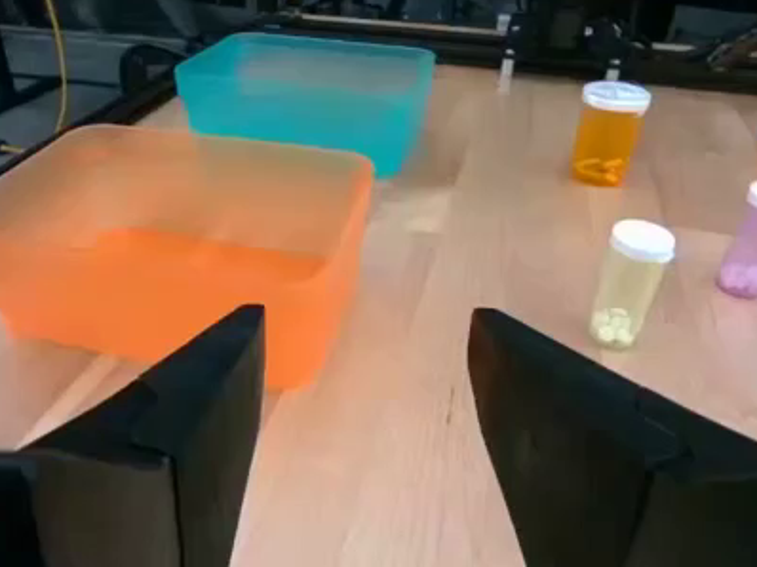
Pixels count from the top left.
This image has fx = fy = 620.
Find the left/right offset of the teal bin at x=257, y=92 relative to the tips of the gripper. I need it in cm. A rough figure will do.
left 5 centimetres
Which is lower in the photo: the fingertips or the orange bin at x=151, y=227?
the fingertips
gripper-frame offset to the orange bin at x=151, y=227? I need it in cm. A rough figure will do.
left 11 centimetres; down 7 centimetres; forward 27 centimetres
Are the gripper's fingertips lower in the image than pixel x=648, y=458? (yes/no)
no
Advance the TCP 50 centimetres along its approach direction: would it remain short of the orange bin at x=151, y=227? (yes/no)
no
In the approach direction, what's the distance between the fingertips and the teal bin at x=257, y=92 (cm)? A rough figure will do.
about 36 centimetres
